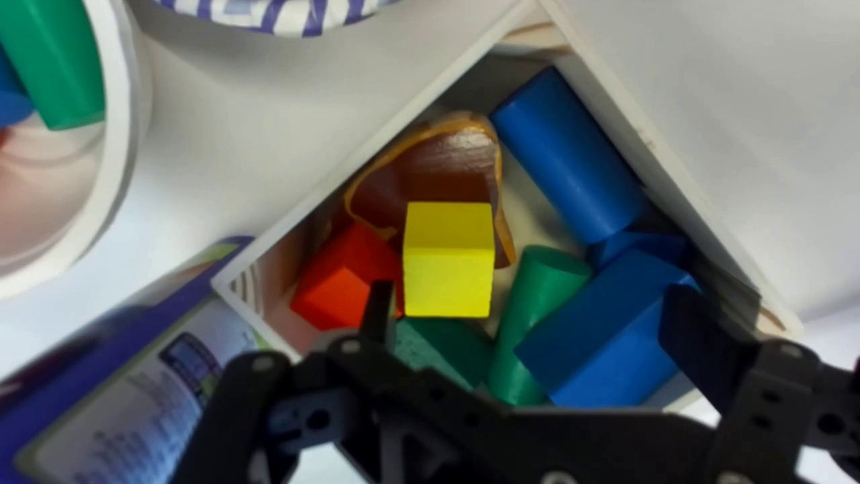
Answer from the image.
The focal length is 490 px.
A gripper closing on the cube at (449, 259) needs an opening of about 1.2 in.
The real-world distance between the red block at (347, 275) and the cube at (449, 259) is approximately 1.4 in.
